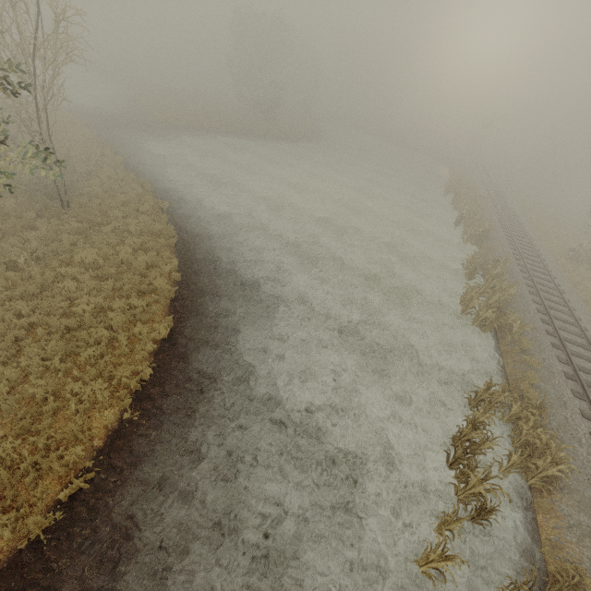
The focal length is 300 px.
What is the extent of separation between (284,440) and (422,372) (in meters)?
6.55

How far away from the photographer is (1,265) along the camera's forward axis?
36.0ft

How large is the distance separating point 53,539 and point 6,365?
201 inches

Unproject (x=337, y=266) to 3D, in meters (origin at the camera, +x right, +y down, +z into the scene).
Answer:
(2.44, -1.69, 17.17)

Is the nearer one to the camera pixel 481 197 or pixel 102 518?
pixel 102 518

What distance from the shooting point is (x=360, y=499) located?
7934 mm

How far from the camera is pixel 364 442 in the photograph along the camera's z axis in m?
9.19

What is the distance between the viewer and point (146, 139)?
2752cm

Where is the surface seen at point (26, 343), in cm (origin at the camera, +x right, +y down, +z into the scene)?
(-835, 150, 916)

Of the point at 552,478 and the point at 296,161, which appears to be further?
the point at 296,161

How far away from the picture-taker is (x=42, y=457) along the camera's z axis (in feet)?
22.7

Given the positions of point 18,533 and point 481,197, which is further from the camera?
point 481,197

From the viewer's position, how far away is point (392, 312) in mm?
14805

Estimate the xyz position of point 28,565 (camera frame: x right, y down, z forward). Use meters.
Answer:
(-5.13, 5.18, 5.67)

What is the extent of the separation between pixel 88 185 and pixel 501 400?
22826mm

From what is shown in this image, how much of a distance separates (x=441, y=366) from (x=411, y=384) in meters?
2.14

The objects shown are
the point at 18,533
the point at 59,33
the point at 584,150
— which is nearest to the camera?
the point at 18,533

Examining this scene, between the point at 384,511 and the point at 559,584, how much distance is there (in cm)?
389

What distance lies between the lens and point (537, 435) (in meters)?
8.76

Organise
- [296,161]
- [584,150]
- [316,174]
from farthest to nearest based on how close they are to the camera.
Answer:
1. [584,150]
2. [296,161]
3. [316,174]
